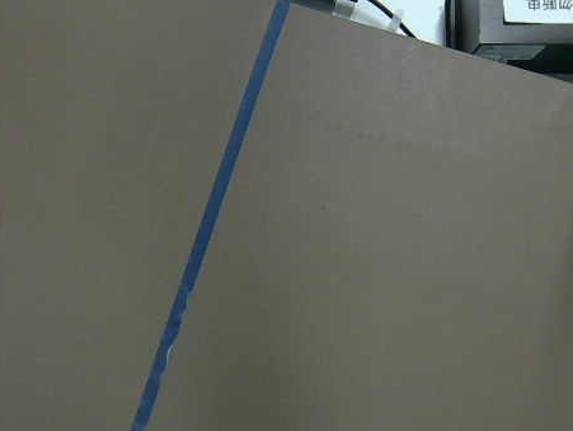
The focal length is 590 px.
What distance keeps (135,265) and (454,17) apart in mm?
352

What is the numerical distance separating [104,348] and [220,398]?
0.294 ft

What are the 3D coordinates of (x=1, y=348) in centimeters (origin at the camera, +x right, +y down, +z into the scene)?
(-20.4, 9.6, 41.3)

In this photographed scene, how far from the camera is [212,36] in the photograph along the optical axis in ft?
1.427

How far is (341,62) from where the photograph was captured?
431 mm

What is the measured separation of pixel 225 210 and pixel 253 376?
0.392 feet

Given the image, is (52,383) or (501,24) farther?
(501,24)

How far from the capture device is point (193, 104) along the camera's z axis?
16.91 inches

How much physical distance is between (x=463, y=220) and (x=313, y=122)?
12.7 centimetres

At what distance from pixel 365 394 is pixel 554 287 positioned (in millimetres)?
151

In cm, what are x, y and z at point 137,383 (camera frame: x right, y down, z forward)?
(-10.5, 11.9, 40.8)

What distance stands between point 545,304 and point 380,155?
154 millimetres

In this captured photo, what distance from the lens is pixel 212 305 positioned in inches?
16.26

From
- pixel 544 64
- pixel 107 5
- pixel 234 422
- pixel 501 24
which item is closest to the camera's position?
pixel 234 422

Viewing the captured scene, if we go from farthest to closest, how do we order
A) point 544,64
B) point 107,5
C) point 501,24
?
1. point 544,64
2. point 501,24
3. point 107,5

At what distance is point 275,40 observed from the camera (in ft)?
1.422

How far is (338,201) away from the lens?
420 mm

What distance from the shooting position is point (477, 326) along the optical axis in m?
0.410

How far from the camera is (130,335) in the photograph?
1.351 feet

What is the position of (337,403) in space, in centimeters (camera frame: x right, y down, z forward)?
(3.5, 13.1, 40.5)

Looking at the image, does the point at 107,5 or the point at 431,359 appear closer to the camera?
the point at 431,359

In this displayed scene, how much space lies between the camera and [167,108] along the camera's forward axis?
0.429m

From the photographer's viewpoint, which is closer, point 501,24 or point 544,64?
point 501,24
